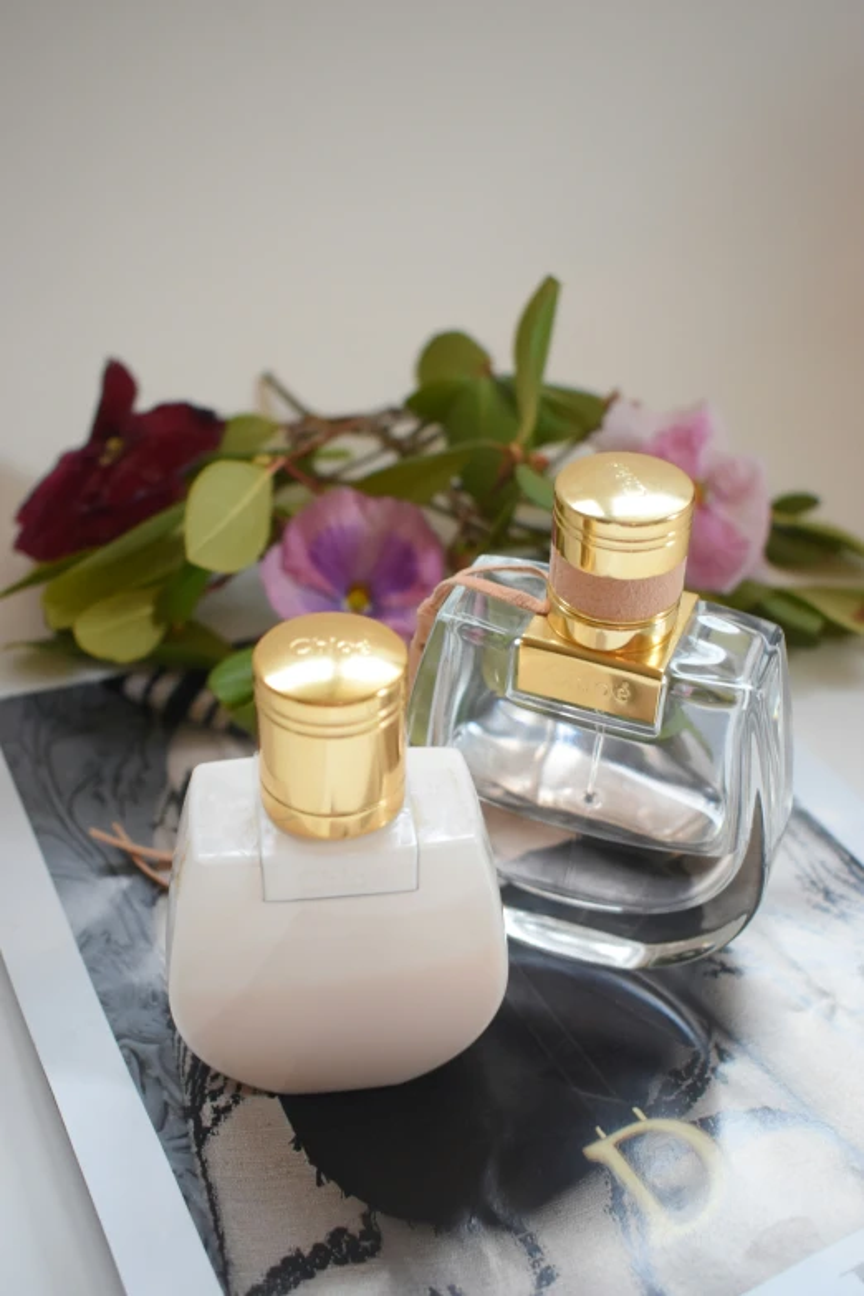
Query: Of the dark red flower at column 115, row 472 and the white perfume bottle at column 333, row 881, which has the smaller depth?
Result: The closer one is the white perfume bottle.
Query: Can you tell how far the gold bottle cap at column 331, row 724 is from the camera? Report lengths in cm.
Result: It's roughly 35.9 cm from the lens.
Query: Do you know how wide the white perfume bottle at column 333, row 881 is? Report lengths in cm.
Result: Approximately 5.9 cm.
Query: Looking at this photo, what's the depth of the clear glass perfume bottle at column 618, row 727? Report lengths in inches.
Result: Roughly 16.2 in.
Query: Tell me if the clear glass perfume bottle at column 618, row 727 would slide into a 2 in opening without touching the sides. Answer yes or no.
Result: No
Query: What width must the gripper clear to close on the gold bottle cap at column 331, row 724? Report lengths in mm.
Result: The gold bottle cap at column 331, row 724: about 25 mm.
